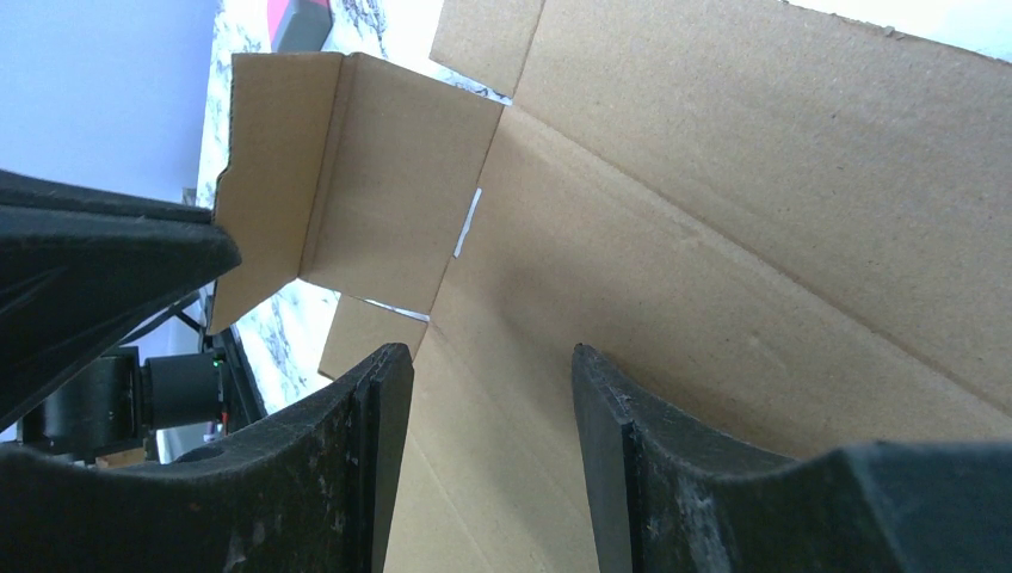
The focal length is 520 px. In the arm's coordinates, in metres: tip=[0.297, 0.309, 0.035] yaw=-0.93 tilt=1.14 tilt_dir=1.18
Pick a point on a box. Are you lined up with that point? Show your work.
Box: at (739, 166)
Going straight down, the gripper lands at: (551, 349)
Gap right in the image ≈ 0.062 m
Gap up in the image ≈ 0.047 m
Image right, in the arm's axes = (cos(yaw), sin(yaw)) = (cos(-0.93), sin(-0.93)) = (0.598, -0.802)
Image up, in the arm's axes = (-sin(yaw), cos(yaw)) = (0.802, 0.598)
Move = gap right × image right + gap up × image up = 0.062 × (0.598, -0.802) + 0.047 × (0.802, 0.598) = (0.075, -0.022) m
Target = tip + move = (0.297, 0.309) + (0.075, -0.022) = (0.372, 0.287) m
Distance to move = √(0.075² + (-0.022)²) = 0.078 m
Lined up (within 0.02 m)? 0.078 ≥ 0.02, so no
